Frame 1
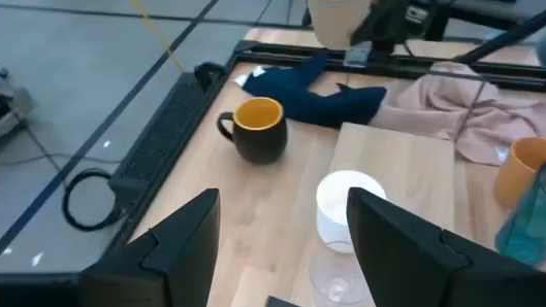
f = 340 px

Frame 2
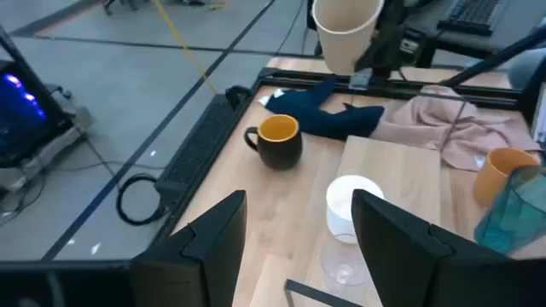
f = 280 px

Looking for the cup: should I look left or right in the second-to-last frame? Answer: Right
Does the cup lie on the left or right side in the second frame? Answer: Right
